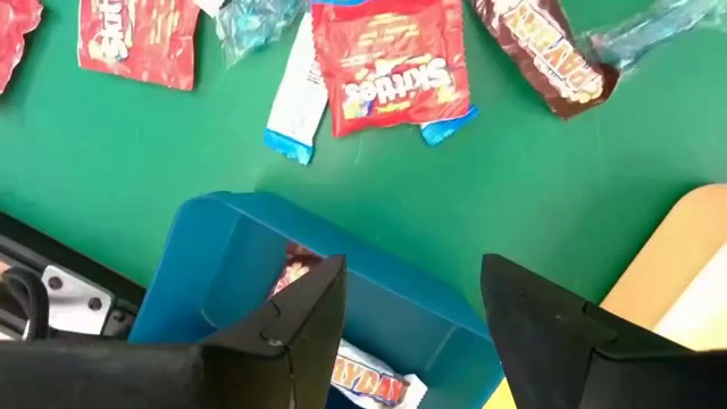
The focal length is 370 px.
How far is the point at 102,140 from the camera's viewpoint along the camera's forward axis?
24.7 cm

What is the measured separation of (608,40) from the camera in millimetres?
205

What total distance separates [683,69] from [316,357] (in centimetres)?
26.1

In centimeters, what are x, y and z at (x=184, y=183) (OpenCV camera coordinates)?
(-12.4, -1.7, 24.9)

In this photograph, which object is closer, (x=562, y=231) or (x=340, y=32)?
(x=340, y=32)

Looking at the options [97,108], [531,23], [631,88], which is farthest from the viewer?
[97,108]

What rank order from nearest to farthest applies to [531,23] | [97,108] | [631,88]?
[531,23]
[631,88]
[97,108]

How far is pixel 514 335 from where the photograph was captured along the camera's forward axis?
8.3 cm

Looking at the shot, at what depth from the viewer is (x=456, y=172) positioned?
23.3cm

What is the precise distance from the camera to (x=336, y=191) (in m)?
0.242

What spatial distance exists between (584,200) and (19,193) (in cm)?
38.7

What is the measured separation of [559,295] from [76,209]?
309mm

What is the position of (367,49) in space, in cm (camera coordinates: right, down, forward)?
(0.0, -8.9, 20.5)

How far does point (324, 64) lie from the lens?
21.2 cm

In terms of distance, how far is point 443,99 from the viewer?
0.690 feet

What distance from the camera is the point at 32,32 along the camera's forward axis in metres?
0.236

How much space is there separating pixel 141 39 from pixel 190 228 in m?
0.125

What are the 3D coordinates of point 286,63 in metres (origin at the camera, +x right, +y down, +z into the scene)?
(-0.049, -0.090, 0.226)

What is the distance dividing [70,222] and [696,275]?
38.3cm

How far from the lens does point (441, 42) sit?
202 mm

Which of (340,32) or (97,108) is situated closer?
(340,32)

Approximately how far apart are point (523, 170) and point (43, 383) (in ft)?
0.775
